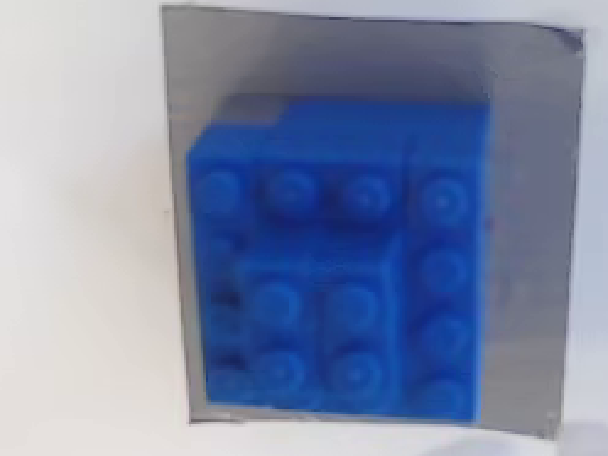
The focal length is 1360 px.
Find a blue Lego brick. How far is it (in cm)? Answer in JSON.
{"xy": [337, 204], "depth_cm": 14.6}
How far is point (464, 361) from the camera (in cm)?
15.1
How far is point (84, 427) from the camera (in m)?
0.18
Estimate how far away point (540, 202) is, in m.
0.17
